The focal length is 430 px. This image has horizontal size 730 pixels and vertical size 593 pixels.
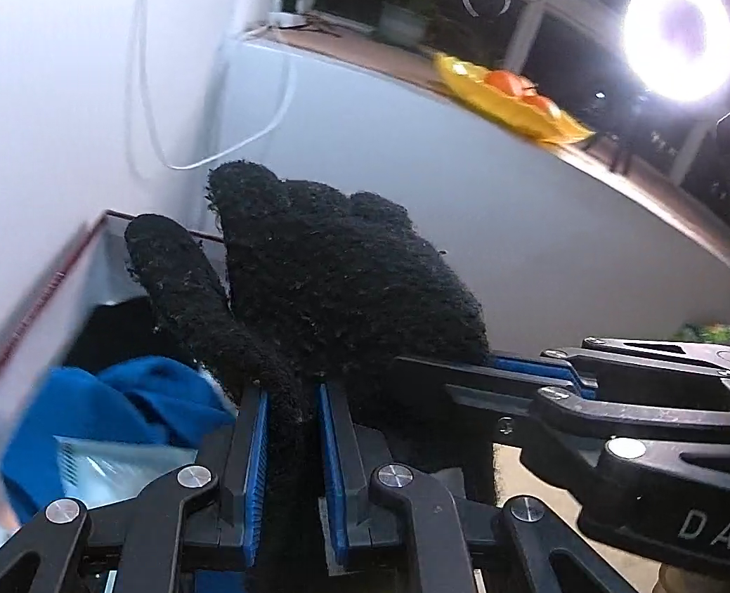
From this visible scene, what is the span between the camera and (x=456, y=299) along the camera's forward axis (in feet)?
0.431

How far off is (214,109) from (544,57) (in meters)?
1.114

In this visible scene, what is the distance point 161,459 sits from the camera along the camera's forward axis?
0.179 meters

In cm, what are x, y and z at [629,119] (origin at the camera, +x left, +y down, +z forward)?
(-53.4, -33.2, 68.5)

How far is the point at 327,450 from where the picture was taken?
9.2 centimetres

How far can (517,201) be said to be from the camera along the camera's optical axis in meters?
0.659

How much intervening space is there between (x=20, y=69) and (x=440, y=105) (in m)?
0.534

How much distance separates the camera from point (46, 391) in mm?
173

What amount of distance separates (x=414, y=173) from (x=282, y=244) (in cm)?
53.2

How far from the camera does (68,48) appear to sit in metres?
0.172

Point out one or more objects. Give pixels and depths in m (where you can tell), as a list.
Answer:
- ring light (679, 36)
- glove (339, 272): 0.130 m
- crumpled blue cloth (135, 398): 0.197 m
- shiny clear packet (107, 461)
- yellow dish (507, 110): 0.562 m

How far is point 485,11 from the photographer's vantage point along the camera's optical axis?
106.1 centimetres

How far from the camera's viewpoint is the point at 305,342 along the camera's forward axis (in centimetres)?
12.5

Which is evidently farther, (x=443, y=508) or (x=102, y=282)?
(x=102, y=282)

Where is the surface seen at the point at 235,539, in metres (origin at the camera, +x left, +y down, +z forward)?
(0.021, 0.044, 0.066)

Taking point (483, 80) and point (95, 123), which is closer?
point (95, 123)

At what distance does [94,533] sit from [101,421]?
143mm

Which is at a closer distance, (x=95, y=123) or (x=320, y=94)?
(x=95, y=123)
